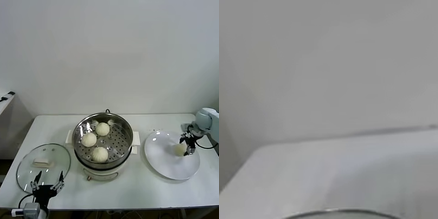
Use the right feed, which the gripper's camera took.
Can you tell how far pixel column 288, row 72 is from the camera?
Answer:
27.5 inches
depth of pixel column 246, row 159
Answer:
30.2 inches
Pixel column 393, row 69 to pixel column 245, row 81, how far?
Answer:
10.3 inches
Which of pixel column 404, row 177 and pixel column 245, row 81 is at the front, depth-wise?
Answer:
pixel column 404, row 177
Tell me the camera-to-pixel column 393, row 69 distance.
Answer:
26.1 inches
